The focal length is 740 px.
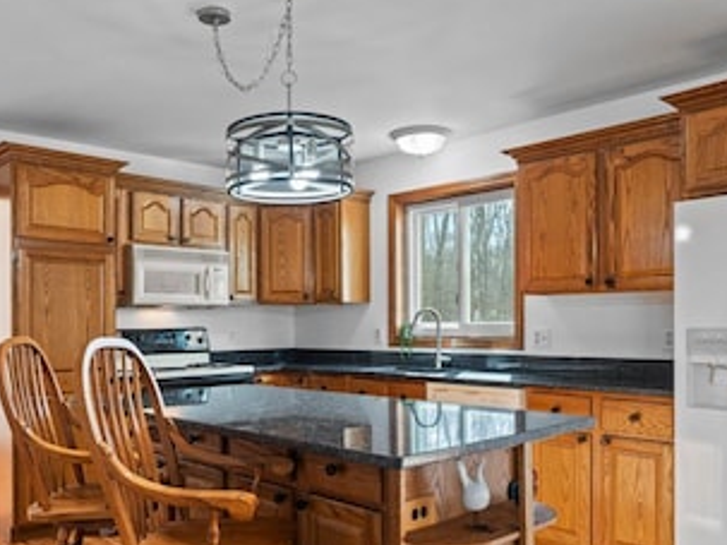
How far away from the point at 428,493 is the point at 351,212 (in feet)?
11.5

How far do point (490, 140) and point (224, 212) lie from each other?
1884 millimetres

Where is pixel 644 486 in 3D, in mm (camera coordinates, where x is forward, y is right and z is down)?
(3200, 1202, 926)

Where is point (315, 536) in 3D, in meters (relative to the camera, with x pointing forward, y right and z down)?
(2.12, -0.14, 0.78)

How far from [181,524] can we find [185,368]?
9.19 feet

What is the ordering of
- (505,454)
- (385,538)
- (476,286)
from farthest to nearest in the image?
(476,286), (505,454), (385,538)

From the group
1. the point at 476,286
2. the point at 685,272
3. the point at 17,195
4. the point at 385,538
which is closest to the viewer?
the point at 385,538

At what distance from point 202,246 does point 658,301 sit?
288cm

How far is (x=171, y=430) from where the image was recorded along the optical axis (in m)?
2.14

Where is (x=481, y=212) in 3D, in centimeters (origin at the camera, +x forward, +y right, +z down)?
(493, 76, -38)

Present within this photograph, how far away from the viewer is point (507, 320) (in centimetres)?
472

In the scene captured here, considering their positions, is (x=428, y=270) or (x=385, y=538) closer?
(x=385, y=538)

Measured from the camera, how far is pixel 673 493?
3.09 m

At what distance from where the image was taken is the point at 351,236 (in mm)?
5344

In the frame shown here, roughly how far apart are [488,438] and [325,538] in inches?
22.5

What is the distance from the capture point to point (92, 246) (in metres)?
4.17

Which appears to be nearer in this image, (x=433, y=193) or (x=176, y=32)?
(x=176, y=32)

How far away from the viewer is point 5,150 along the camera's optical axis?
12.7 ft

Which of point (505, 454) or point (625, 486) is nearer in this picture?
point (505, 454)

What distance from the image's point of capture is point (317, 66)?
353cm

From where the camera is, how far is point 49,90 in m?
3.77

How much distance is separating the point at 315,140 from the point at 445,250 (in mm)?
2765

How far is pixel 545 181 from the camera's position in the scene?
3.96 metres
